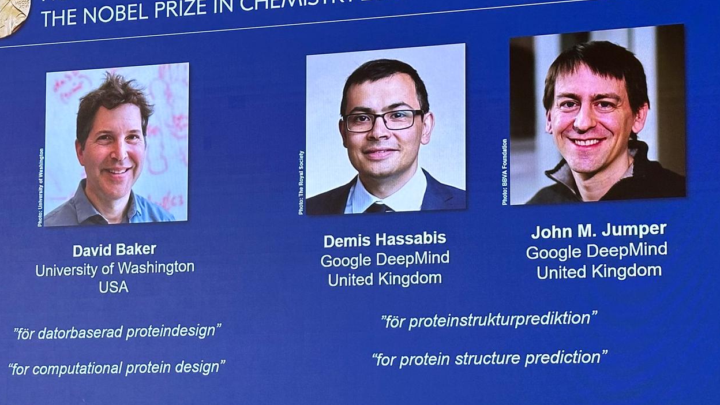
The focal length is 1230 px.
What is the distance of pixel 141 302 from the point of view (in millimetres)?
4878

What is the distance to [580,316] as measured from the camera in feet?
14.8

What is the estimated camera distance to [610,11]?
15.3 feet

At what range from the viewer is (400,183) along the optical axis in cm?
473

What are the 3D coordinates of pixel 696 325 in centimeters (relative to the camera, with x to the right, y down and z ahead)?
(119, 43, 440)

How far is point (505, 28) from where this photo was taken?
4.73m

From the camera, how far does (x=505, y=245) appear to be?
4.60m

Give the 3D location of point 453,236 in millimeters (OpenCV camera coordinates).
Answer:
(353, 128, 4646)

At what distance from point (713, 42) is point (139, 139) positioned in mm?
2252

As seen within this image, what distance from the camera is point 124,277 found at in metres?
4.91

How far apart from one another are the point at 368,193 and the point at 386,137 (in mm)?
231

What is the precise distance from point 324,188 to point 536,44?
971mm

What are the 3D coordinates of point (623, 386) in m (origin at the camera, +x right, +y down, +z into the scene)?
(0.94, 0.66, 4.43)

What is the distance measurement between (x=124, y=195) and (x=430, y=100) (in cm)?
130

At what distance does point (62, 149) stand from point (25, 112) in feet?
0.76

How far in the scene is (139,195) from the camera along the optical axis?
494 centimetres

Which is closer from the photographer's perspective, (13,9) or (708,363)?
(708,363)

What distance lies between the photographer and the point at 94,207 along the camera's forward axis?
497cm

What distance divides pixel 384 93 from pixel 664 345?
4.63ft
